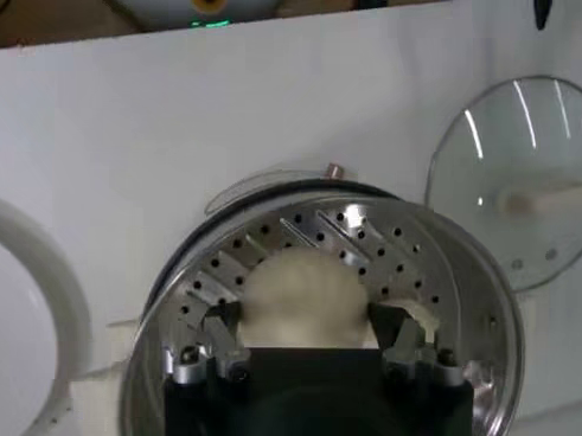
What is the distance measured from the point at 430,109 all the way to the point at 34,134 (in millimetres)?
441

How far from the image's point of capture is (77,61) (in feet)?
1.288

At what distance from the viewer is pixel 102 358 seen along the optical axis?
18.00 inches

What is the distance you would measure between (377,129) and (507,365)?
0.923 feet

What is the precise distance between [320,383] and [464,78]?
1.481 feet

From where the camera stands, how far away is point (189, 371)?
144mm

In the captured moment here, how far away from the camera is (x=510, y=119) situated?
50.0cm

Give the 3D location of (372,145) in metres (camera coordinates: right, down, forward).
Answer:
(0.097, -0.087, 0.471)

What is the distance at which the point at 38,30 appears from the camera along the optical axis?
984 millimetres

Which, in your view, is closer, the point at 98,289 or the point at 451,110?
the point at 98,289

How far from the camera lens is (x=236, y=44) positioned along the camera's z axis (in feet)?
1.380

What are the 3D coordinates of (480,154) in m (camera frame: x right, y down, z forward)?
(0.241, -0.080, 0.501)

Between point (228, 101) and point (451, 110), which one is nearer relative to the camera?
point (228, 101)

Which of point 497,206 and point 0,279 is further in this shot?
point 497,206

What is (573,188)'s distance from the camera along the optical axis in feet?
1.502

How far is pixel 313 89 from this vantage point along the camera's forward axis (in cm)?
44.5

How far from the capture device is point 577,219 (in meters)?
0.549

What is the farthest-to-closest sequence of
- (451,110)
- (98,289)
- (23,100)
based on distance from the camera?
1. (451,110)
2. (98,289)
3. (23,100)

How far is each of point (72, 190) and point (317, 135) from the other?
0.897 ft

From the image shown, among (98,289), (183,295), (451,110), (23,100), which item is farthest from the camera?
(451,110)

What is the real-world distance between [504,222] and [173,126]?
438mm

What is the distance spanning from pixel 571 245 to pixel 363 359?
54.0cm

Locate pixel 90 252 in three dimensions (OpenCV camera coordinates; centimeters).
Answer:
(-22.2, 3.9, 43.1)
